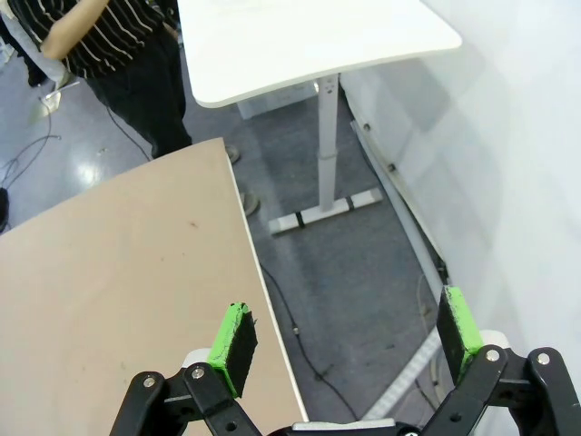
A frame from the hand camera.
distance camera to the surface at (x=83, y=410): 36.2 centimetres.
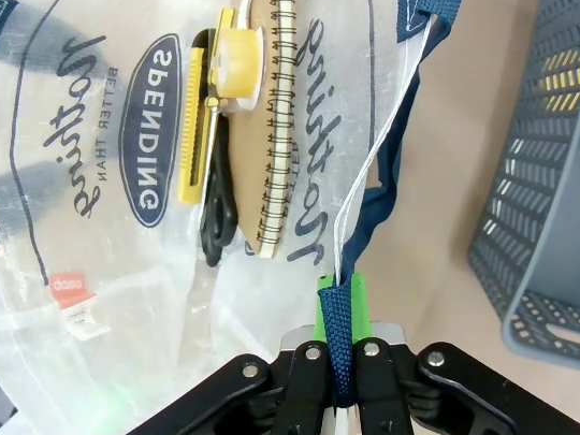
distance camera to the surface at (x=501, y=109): 30.2 centimetres.
